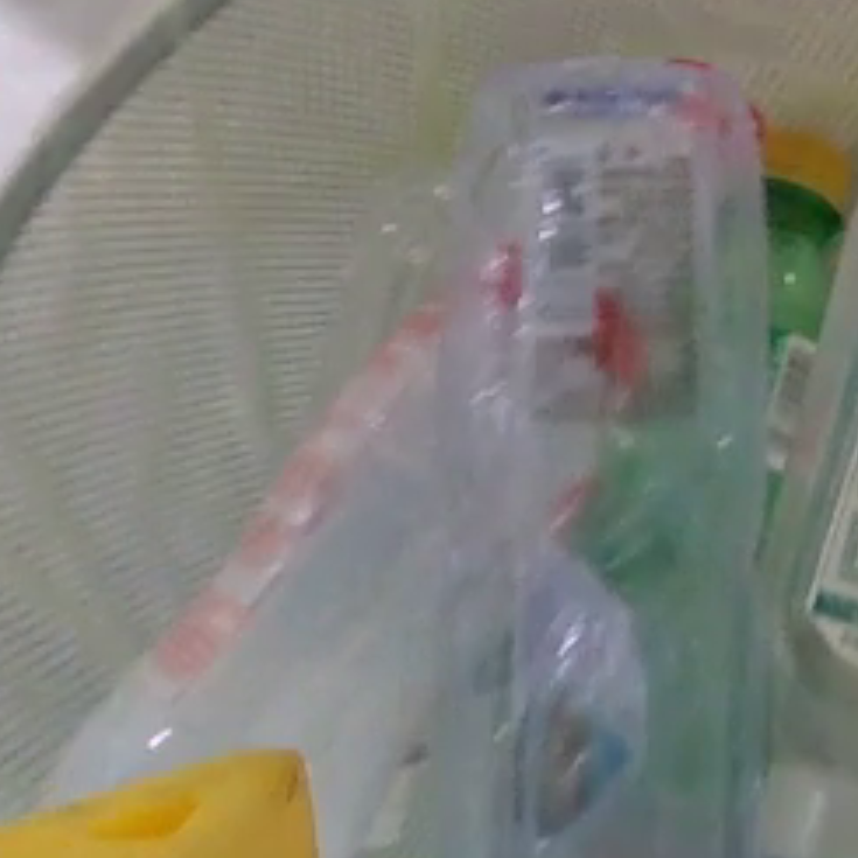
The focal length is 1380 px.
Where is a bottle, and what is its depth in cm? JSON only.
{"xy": [600, 744], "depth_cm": 21.6}
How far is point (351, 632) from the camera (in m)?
0.25
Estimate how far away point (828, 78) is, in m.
0.33
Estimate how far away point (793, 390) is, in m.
0.29
